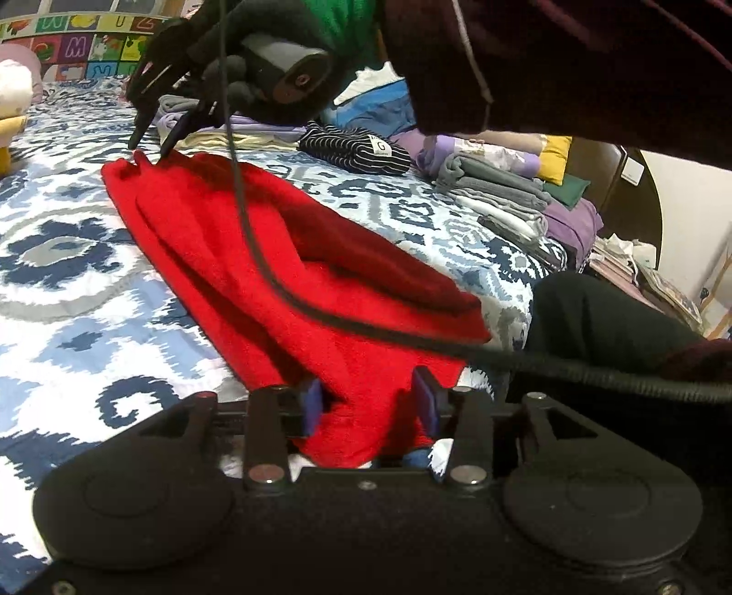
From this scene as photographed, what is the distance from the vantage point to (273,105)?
0.19 metres

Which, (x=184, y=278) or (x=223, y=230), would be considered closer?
(x=184, y=278)

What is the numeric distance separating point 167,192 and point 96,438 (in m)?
0.19

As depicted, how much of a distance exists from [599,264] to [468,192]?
0.52 meters

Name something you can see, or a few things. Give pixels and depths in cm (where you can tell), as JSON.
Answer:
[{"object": "black cable", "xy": [320, 311]}, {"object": "red knit garment", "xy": [221, 248], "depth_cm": 18.6}, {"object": "striped garment", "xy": [357, 149], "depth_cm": 56.2}]

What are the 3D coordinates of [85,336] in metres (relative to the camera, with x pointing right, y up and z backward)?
(-0.135, -0.019, -0.121)

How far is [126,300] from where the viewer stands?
0.15 metres

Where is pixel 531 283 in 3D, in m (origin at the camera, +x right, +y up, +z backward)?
(0.220, 0.016, -0.423)

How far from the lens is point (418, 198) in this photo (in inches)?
22.02

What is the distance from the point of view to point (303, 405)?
9.8 cm

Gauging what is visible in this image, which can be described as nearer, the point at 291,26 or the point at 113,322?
the point at 113,322

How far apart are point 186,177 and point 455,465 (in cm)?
29.3

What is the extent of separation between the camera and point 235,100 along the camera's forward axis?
7.11 inches

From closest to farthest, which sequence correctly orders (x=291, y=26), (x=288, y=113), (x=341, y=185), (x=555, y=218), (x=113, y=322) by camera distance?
1. (x=113, y=322)
2. (x=291, y=26)
3. (x=288, y=113)
4. (x=341, y=185)
5. (x=555, y=218)

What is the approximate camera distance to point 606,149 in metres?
0.86

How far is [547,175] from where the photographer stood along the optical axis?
33.35 inches

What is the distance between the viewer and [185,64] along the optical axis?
196 mm

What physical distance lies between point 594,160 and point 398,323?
1.08 metres
